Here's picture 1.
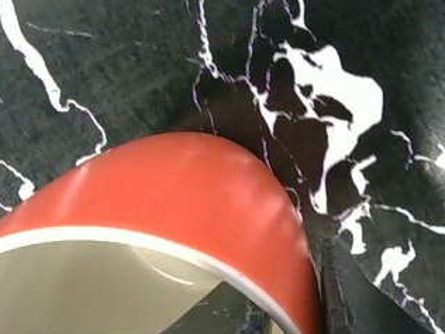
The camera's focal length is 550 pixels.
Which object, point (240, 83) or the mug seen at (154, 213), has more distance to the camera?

point (240, 83)

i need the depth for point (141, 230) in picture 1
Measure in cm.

9.1

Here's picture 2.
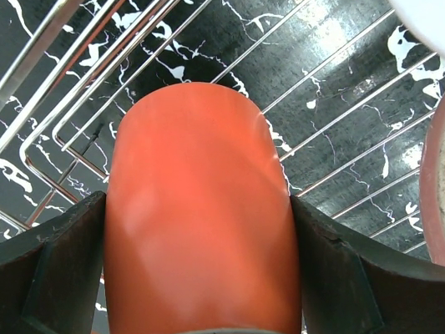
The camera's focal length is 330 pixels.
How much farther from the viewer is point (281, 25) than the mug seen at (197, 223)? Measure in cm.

7.4

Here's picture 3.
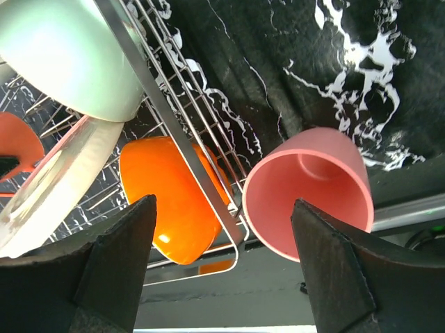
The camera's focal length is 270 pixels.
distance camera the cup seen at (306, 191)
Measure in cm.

24.5

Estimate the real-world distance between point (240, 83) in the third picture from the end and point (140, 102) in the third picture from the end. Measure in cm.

3.6

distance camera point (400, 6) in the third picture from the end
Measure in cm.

16.8

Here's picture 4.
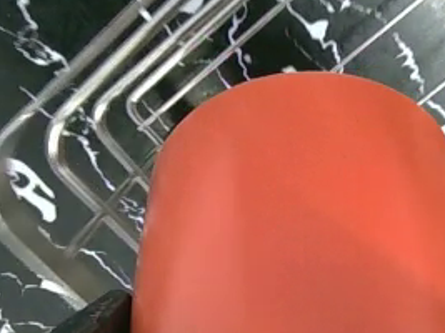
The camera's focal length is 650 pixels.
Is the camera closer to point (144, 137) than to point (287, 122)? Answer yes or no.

No

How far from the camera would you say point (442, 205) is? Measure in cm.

12.5

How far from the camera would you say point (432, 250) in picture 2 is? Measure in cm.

13.9

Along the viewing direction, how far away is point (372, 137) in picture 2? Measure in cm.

21.3

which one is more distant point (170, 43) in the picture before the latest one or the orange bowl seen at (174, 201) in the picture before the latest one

point (170, 43) in the picture before the latest one

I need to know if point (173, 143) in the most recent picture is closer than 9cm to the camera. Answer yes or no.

No

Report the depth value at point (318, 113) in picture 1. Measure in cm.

18.3

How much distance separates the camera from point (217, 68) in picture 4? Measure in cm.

27.1

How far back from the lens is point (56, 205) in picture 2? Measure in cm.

23.7

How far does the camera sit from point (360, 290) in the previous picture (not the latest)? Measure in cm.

7.3

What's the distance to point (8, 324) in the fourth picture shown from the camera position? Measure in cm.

32.0

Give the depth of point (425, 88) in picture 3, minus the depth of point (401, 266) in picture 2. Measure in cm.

12.8

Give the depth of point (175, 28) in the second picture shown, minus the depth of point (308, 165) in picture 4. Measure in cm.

4.9

